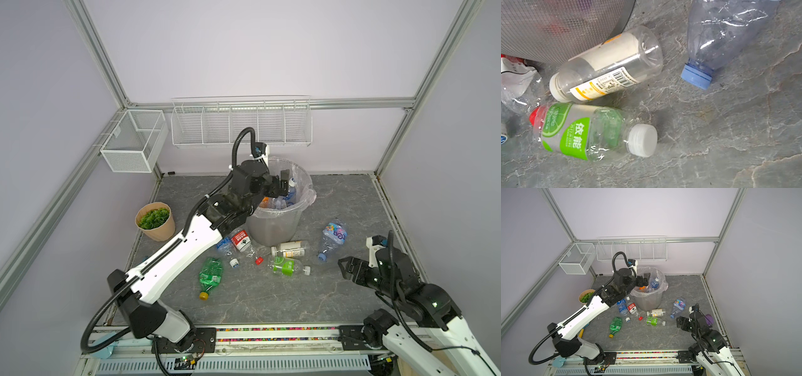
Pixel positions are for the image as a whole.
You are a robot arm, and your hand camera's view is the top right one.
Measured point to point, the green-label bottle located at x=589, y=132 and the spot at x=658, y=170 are 9 cm apart.
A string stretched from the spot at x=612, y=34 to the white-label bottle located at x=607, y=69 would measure 8 cm.
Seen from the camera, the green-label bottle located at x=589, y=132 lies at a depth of 28 cm.
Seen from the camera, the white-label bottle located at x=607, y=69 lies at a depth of 29 cm.
